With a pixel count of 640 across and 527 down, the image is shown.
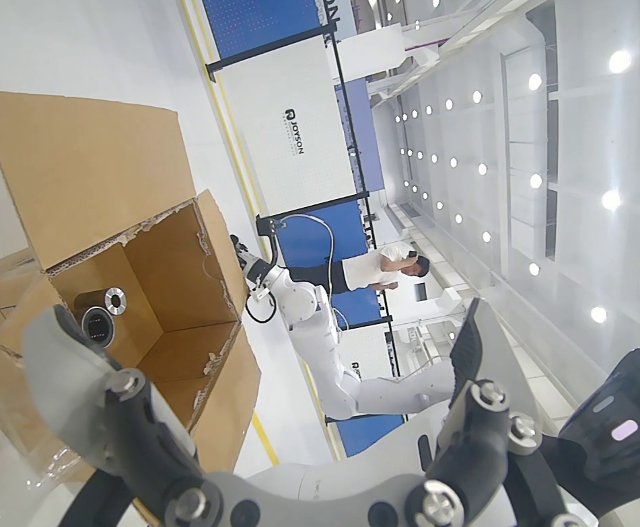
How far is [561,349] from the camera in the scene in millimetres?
5831

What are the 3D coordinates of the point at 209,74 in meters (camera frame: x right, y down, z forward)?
(-0.965, -1.655, 2.884)

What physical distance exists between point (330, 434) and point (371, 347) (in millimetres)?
1310

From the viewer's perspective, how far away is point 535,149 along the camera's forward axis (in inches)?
225.85

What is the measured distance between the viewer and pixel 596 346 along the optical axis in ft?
17.049

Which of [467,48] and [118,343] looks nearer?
[118,343]

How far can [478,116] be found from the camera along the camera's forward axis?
7.035m

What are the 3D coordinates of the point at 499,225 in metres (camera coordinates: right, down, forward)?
(3.847, -0.817, 6.962)

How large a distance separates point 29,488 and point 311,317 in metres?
0.505

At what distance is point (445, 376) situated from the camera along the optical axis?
69.6cm

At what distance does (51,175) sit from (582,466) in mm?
756

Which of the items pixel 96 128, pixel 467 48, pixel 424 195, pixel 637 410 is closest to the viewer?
pixel 96 128

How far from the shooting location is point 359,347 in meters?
3.765

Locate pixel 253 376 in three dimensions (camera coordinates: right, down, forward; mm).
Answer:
(-119, 201, 558)

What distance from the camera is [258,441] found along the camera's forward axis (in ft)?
7.710

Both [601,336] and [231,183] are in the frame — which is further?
[601,336]

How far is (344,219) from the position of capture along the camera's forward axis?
3.267 meters

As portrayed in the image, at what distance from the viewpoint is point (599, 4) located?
13.351ft

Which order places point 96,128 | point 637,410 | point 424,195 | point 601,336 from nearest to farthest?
point 96,128 → point 637,410 → point 601,336 → point 424,195

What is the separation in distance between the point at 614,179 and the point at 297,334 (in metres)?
5.812

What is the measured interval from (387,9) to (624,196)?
654.4 cm

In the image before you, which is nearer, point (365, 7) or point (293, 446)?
point (293, 446)

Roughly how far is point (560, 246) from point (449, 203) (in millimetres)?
3327
